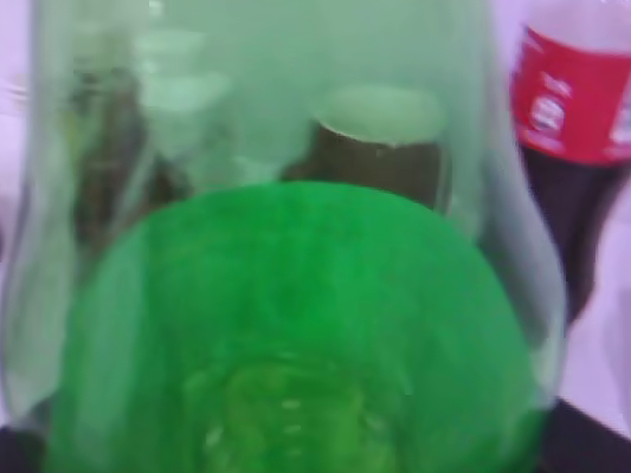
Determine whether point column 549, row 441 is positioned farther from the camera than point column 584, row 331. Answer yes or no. No.
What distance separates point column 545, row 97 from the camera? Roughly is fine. 0.23 meters.
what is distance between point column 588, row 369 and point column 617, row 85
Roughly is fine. 0.14 meters.
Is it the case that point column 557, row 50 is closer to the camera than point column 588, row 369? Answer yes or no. Yes.
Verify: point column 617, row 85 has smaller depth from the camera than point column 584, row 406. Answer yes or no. Yes.
